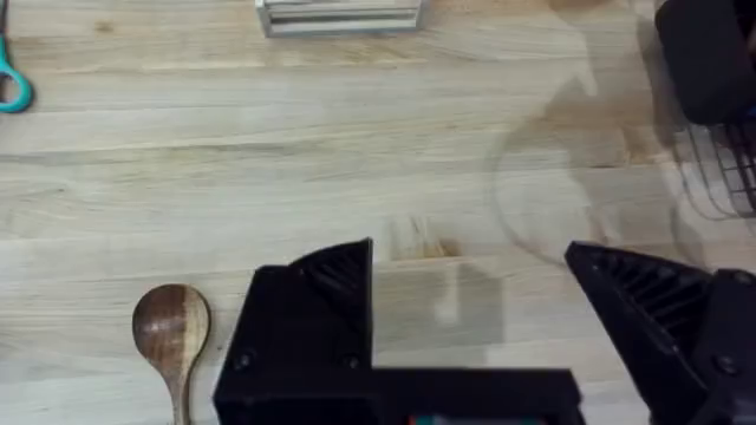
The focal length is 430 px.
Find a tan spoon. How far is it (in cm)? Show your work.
Pixel: (171, 312)
Edge pixels: (136, 345), (196, 358)
Apparent span = sqrt((196 - 136)^2 + (358 - 345)^2) = 61 px
True span ≈ 5.8 cm
Distance = focal length * true span / apparent span = 430 * 5.8 / 61 = 40.9 cm
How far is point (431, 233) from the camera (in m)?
0.461
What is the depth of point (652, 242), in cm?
47.3
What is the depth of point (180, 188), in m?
0.456
